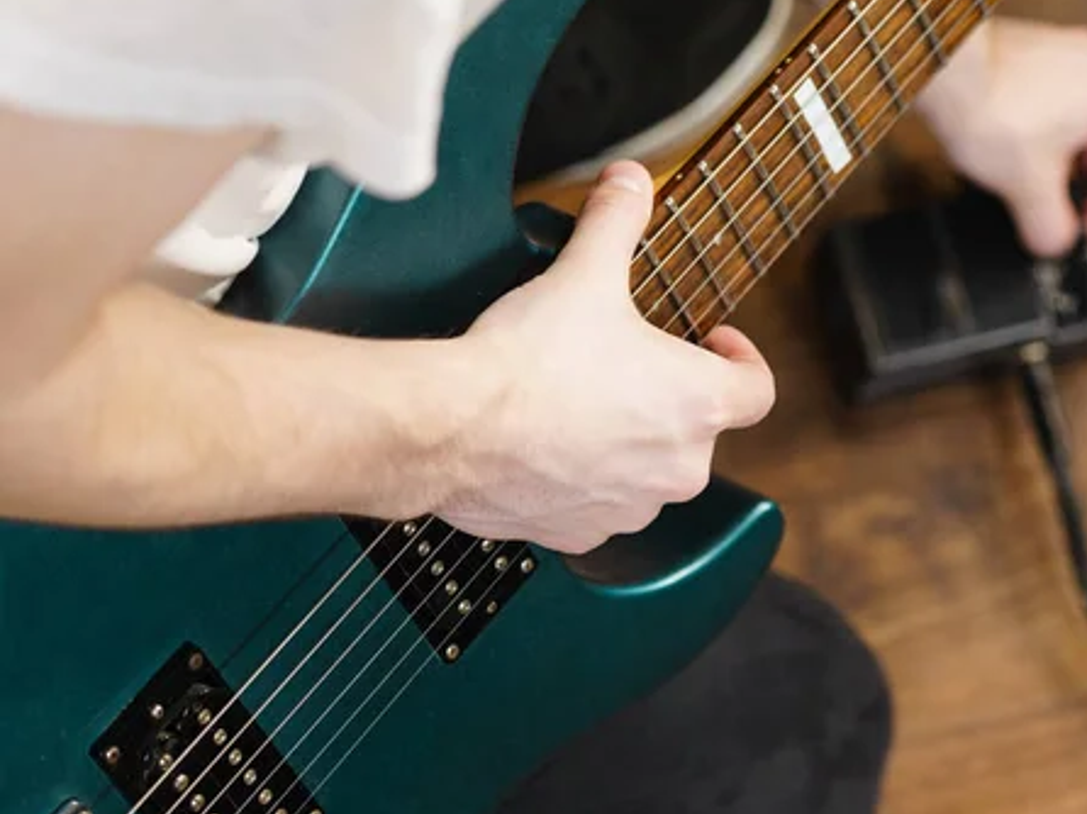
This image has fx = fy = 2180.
**Question:** Before the grasp: does the black humbucker pickup @ (x=444, y=576) fit within a 1.4 cm grip aperture?
A: Yes
B: No
**Answer:** B

**Question:** depth of the effects pedal
A: 85.3 cm
B: 41.5 cm
C: 360.0 cm
D: 175.3 cm
**Answer:** A

**Question:** Work out how far the black humbucker pickup @ (x=444, y=576) is from the camera's viewpoint.
A: 101.8 cm
B: 41.7 cm
C: 65.2 cm
**Answer:** C

